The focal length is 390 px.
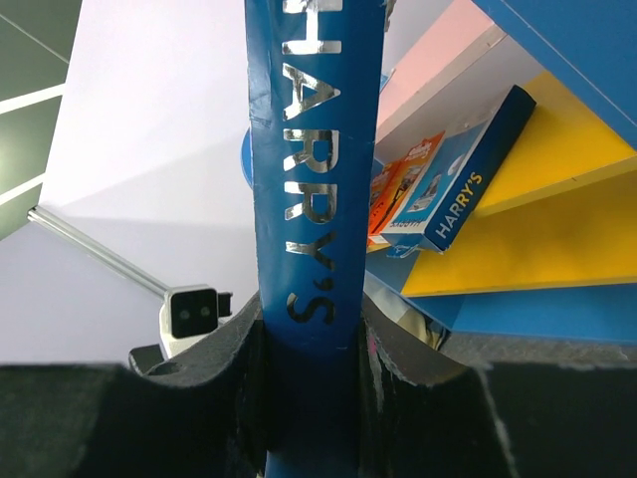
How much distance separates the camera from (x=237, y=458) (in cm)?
6.8

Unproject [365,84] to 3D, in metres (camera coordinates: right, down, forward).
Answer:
(0.011, -0.033, 0.083)

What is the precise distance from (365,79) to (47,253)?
3.842ft

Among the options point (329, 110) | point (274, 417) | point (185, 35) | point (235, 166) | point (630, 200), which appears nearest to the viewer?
point (329, 110)

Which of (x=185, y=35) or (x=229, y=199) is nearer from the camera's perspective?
(x=185, y=35)

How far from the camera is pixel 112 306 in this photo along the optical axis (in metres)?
1.02

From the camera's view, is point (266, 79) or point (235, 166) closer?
point (266, 79)

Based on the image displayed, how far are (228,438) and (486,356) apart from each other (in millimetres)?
679

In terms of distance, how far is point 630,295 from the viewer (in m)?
0.48

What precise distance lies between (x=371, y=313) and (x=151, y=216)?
977mm

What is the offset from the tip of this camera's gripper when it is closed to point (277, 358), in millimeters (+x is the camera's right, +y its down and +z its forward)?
(-8, 10, -48)

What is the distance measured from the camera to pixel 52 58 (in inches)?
88.59

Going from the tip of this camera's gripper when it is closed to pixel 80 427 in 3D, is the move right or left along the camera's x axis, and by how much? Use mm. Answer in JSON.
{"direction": "left", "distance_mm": 17}

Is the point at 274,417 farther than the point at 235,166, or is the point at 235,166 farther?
the point at 235,166

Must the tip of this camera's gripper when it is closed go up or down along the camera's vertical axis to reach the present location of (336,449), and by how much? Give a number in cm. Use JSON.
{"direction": "down", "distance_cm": 3.5}

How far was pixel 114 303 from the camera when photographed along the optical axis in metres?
1.03

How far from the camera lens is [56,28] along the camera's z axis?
215.6cm

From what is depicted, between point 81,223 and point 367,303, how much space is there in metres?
1.13

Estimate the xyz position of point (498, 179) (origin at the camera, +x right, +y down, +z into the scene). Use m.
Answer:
(0.181, -0.060, 0.386)

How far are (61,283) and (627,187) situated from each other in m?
1.15

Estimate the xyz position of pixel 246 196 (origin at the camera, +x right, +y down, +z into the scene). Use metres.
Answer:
(-0.161, -0.099, 0.892)

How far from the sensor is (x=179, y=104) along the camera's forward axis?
79.0 centimetres

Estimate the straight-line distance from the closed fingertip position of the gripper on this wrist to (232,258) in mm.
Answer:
887

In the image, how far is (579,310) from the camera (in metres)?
0.53

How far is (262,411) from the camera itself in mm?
94

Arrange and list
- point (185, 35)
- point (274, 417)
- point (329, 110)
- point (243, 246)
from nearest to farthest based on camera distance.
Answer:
1. point (329, 110)
2. point (274, 417)
3. point (185, 35)
4. point (243, 246)

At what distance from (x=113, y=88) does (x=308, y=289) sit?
87.9cm
